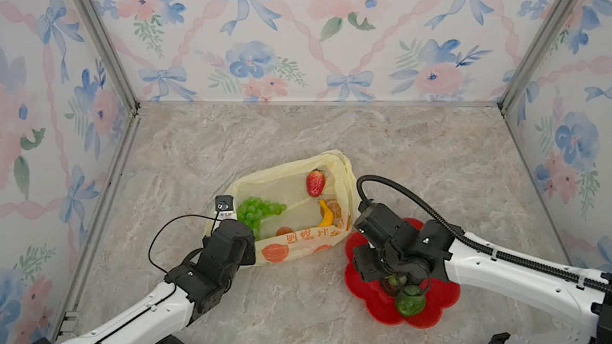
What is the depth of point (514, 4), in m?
1.009
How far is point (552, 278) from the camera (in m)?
0.472
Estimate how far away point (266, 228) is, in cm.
96.0
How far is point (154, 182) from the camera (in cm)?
104.9
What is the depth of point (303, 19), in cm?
104.4
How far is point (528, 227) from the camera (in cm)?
96.1
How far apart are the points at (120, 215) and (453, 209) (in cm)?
84.8
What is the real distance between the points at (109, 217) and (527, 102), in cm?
122.1
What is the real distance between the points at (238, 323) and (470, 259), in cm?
51.6
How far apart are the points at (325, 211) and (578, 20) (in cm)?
77.6
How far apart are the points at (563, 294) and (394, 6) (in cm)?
77.3
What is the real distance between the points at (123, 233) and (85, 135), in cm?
28.0
